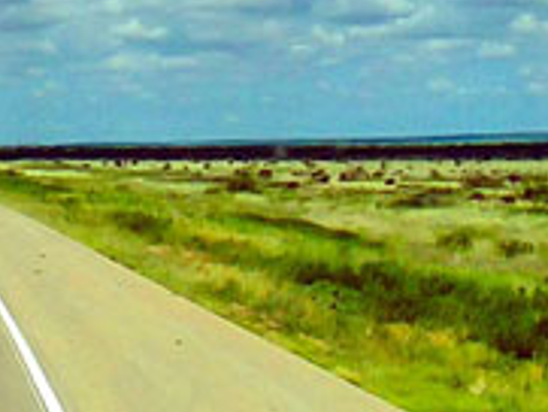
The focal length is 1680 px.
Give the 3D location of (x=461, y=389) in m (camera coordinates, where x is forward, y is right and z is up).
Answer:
(16.23, 1.76, -1.74)

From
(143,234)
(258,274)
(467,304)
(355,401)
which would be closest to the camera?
(355,401)

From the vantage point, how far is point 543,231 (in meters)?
51.4

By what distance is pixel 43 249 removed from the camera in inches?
1542

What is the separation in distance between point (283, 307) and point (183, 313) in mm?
2340

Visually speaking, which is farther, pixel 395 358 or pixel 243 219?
pixel 243 219

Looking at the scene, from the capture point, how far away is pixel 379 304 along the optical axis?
27.2 m

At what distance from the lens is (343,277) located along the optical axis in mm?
32141

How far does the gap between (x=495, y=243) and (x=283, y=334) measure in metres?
26.0

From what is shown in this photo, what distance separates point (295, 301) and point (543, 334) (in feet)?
14.0

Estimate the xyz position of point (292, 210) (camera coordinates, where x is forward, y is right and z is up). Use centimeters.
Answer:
(7238, 72, -19)

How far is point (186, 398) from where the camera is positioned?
47.3 feet

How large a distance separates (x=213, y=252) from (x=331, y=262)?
229 inches

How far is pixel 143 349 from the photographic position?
1827 centimetres

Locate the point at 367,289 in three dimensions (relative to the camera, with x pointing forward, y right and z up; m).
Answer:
(30.01, 1.63, -1.47)

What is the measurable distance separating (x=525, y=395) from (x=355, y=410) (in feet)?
7.73

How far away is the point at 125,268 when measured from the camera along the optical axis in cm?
3361

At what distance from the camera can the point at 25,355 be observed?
17.4 metres

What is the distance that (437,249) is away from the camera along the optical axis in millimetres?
44475

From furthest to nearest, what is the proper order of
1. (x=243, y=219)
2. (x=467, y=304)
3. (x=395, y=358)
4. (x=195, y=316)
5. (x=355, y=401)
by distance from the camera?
(x=243, y=219) → (x=467, y=304) → (x=195, y=316) → (x=395, y=358) → (x=355, y=401)

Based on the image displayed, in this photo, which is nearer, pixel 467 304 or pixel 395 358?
pixel 395 358

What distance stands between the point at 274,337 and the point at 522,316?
20.6 feet

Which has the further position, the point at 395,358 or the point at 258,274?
the point at 258,274
